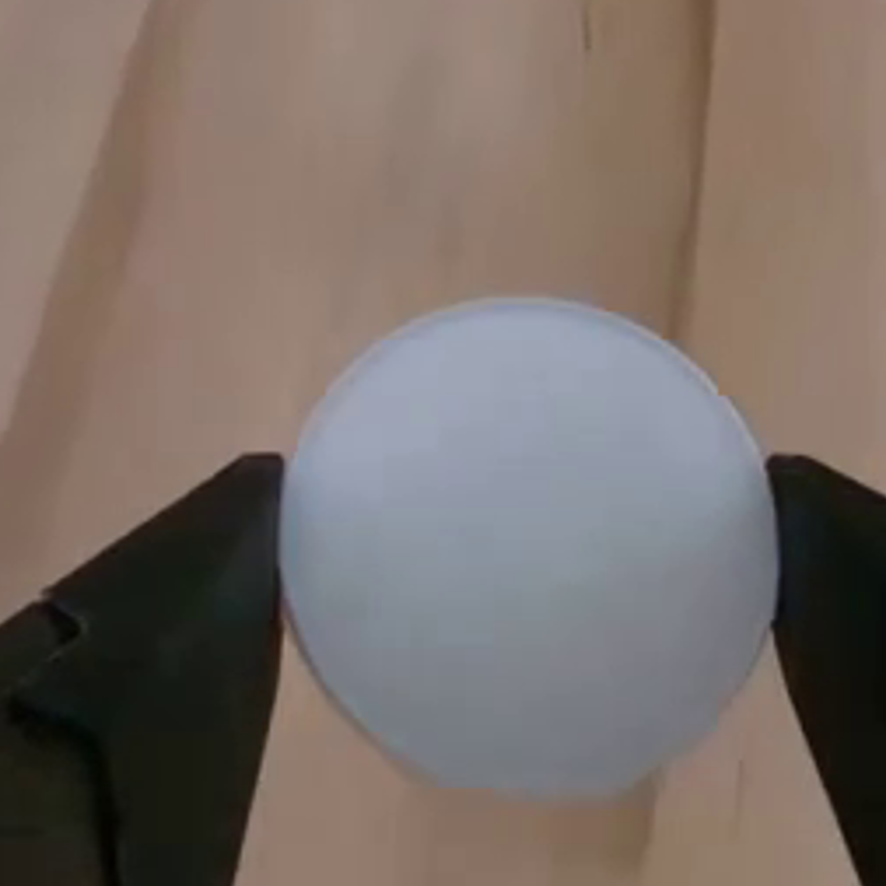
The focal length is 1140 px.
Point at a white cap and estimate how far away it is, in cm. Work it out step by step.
Location: (527, 495)
Endpoints: (528, 302), (528, 793)
Apparent size = 793 - 302 = 491 px
Physical size ≈ 4.3 cm
Depth = focal length * physical size / apparent size = 1140 * 4.3 / 491 = 10.0 cm
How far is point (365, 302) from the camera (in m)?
0.25
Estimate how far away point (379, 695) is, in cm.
9.7
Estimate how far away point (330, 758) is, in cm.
21.2
